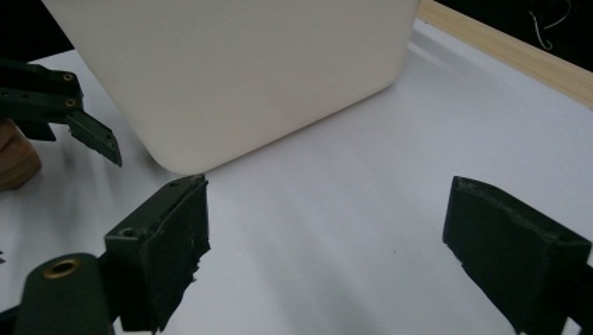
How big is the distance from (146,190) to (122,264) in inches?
7.89

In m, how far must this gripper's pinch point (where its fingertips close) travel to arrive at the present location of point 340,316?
0.108

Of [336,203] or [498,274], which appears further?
[336,203]

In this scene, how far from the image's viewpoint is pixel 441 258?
0.651ft

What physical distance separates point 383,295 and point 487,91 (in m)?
0.234

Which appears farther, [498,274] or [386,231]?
[386,231]

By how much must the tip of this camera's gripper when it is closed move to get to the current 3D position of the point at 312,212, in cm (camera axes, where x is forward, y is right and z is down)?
(11.3, 0.3, 2.7)

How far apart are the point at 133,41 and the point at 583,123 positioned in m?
0.354

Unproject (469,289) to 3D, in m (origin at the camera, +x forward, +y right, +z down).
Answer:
(0.185, 0.106, 0.075)

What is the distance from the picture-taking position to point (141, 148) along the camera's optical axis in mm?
273

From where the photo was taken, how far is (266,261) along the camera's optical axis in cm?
20.4

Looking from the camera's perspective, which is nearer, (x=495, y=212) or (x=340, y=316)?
(x=495, y=212)

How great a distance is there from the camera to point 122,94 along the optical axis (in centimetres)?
17.4

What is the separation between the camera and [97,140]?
0.198 metres

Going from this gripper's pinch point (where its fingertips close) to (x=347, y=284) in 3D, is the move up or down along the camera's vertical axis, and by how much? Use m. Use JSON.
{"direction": "down", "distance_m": 0.067}

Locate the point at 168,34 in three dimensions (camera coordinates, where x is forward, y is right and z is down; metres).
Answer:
(0.154, -0.065, -0.068)

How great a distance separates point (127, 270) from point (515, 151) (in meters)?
0.289

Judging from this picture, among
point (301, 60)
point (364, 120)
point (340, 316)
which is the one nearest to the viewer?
point (340, 316)

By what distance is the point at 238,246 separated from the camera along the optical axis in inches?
8.34

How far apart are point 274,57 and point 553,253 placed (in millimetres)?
177

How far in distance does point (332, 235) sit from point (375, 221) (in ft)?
0.109

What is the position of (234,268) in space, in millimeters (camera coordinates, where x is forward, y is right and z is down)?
(202, -41, 68)

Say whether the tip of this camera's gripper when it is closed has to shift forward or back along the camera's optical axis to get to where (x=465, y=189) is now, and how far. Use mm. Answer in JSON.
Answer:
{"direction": "back", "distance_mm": 24}

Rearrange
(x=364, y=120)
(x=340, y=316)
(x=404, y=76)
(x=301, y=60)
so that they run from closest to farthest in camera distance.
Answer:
(x=340, y=316), (x=301, y=60), (x=364, y=120), (x=404, y=76)

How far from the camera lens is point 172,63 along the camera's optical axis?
167mm

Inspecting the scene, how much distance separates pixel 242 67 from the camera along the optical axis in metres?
0.192

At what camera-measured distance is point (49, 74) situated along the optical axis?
8.03 inches
